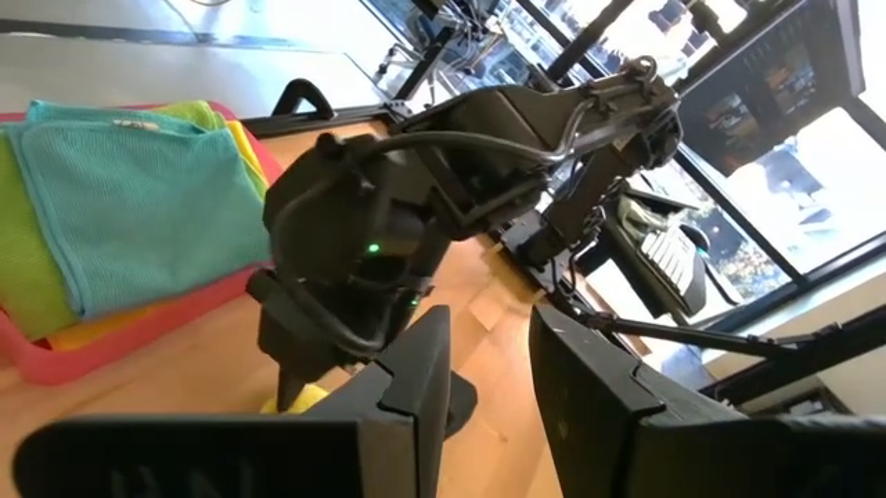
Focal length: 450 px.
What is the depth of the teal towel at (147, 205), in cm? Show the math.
Actual size ≈ 14.4 cm
Endpoints: (114, 110), (177, 292)
Size in the image = √((177 - 114)² + (292 - 110)²) = 193 px
Depth = focal length · actual size / size in the image = 450 · 14.4 / 193 = 33.6 cm
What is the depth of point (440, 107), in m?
0.28
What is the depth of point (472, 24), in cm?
218.8
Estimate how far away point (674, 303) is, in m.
0.97
